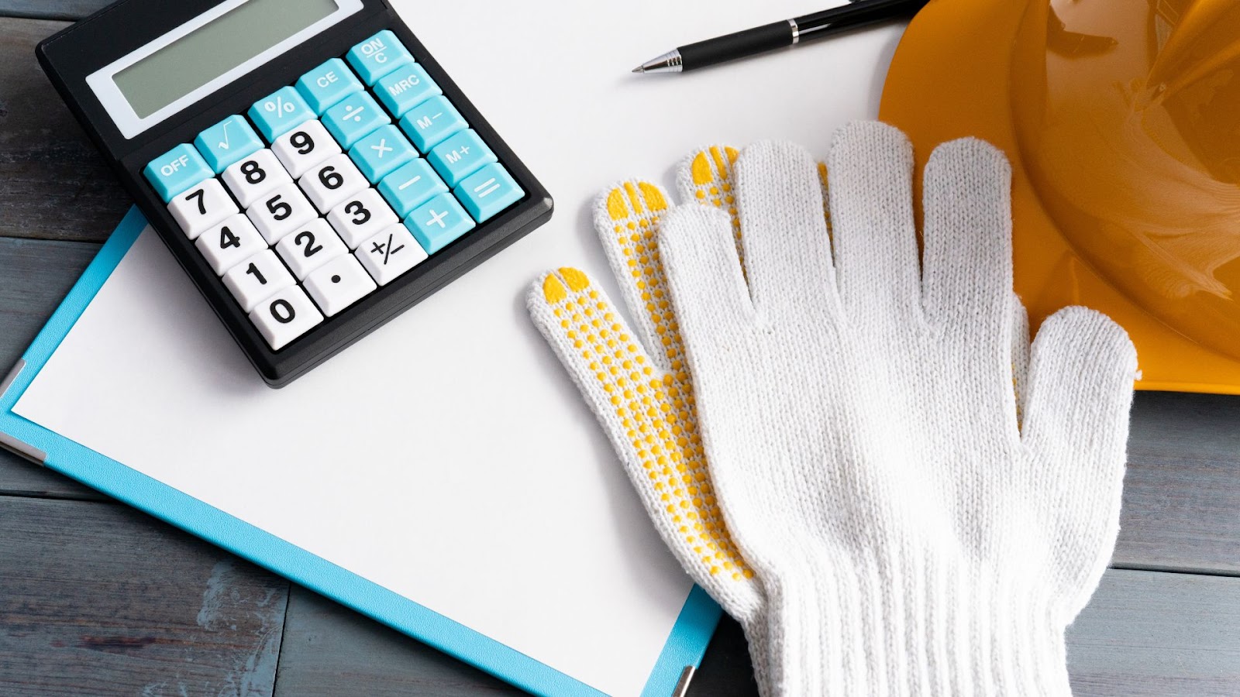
Of the black pen barrel located at (737, 45) and the white number key located at (285, 317), which is a longer way from the camera? Answer in a sentence. The black pen barrel is further away.
Could you work out the distance between the white number key located at (285, 317) and the calculator keypad located at (330, 187)? Tell me briefly. 4.6 centimetres
In this picture, how far from the camera is the work glove located at (888, 422)? Tell me briefly. Approximately 38.1 centimetres.
If I'm looking through this camera, how far away is the calculator keypad located at (330, 187)? Tell me briefly. Roughly 38.8 centimetres from the viewpoint.
How far off is the spot at (965, 596) from whoever took this picture? Answer in a sentence. That's 36.3 centimetres.
Give me the depth of the spot at (3, 213). Tell me briefly. Looks like 41.4 centimetres.
Could you check if the spot at (1032, 463) is closer to the camera than 20 centimetres? (Y/N) N
What distance separates the spot at (1177, 406) from the camera? Answer in a sentence. The depth is 40.3 centimetres.
